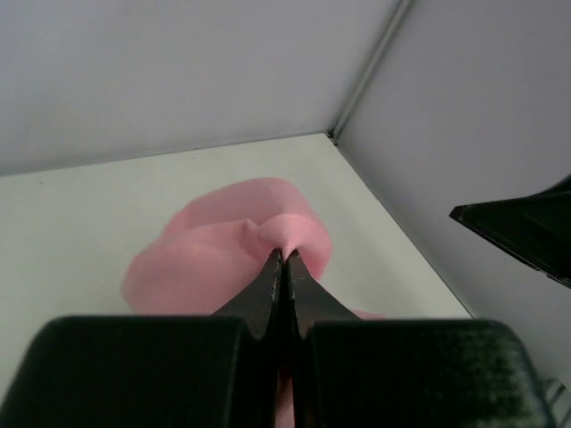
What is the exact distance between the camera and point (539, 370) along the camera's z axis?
687 millimetres

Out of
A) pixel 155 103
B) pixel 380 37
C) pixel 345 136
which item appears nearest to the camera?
pixel 155 103

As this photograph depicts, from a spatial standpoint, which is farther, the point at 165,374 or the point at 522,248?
the point at 522,248

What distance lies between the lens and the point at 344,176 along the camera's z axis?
840mm

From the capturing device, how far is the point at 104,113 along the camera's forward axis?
22.31 inches

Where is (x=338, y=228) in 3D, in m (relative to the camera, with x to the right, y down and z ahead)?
(0.103, 0.025, 0.722)

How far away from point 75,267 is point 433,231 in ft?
2.328

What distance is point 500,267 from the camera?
2.300 feet

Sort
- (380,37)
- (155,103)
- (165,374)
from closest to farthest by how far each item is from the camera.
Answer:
(165,374) < (155,103) < (380,37)

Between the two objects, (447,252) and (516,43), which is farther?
(447,252)

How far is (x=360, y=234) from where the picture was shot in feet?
2.406

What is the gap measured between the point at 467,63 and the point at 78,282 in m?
0.766

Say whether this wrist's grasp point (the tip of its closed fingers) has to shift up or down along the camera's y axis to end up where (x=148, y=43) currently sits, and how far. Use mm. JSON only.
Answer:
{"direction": "up", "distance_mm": 277}

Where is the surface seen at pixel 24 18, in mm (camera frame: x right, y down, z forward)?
(-317, -238, 416)

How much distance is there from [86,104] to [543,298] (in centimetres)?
87.1

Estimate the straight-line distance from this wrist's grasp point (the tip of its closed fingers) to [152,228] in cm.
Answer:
48.7

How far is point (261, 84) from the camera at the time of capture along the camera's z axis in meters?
0.703

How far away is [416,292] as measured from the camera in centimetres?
68.3

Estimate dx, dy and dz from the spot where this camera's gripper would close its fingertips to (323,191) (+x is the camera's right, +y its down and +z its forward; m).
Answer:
(0.080, -0.075, 0.629)

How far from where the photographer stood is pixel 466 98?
2.223ft

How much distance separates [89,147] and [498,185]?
0.758m

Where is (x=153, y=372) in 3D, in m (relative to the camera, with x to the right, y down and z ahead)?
(-0.012, 0.014, 0.032)

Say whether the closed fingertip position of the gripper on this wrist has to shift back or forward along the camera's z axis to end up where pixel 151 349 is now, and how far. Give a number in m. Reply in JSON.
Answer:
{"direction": "back", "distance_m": 0.116}

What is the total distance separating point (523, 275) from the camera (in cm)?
67.3

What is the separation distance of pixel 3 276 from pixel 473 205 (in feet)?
1.855

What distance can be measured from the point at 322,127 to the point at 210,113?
1.158 ft
